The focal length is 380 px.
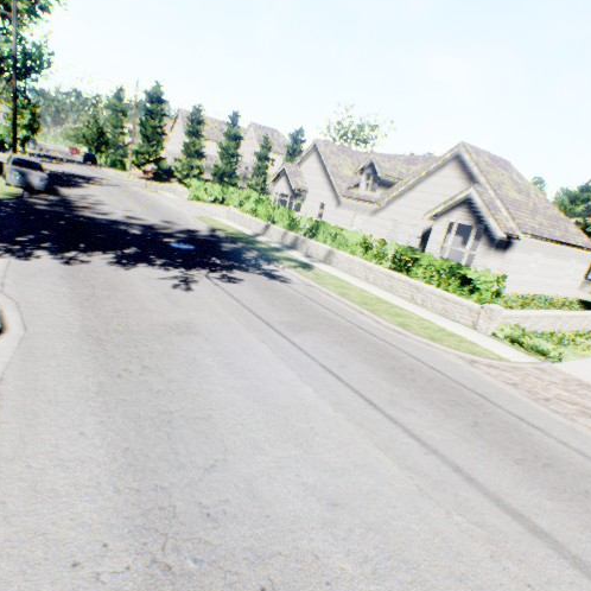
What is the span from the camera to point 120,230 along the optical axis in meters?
15.5

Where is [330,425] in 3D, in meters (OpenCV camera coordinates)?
(0.50, 1.87, 5.45)

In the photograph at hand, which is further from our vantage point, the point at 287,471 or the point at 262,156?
the point at 262,156

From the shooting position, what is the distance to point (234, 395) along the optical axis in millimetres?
5612

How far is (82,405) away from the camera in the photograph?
4612 mm

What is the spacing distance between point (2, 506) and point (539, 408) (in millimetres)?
8627

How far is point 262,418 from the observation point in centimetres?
523

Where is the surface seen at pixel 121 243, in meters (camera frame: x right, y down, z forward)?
(-6.21, -1.84, 13.35)

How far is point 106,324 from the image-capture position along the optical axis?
274 inches

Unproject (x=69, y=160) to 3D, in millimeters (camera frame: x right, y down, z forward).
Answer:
(-36120, -21454, 59728)

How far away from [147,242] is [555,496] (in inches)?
549

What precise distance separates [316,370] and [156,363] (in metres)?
2.84

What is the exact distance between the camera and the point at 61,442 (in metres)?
3.96

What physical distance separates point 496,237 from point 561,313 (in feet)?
23.8

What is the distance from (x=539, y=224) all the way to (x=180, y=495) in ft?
82.1

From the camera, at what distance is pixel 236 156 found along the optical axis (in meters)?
56.7

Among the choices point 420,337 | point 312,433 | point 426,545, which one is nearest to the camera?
point 426,545

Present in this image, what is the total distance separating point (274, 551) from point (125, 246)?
12056 mm

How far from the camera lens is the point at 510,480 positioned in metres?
5.18

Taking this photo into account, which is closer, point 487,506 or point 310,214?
point 487,506

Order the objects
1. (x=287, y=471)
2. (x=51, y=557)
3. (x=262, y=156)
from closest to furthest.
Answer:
(x=51, y=557), (x=287, y=471), (x=262, y=156)

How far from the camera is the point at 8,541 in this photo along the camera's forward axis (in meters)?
2.85
